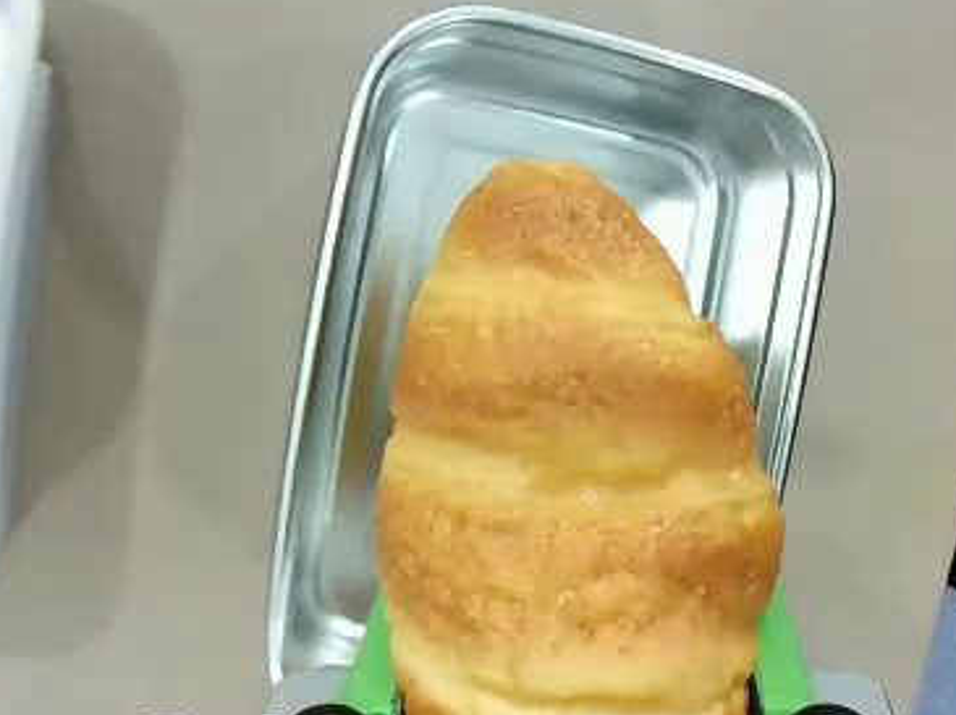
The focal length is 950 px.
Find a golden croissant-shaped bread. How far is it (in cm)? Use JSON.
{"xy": [577, 506], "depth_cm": 10.2}
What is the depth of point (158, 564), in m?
0.254
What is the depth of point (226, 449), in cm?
25.8
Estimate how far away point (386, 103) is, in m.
0.231
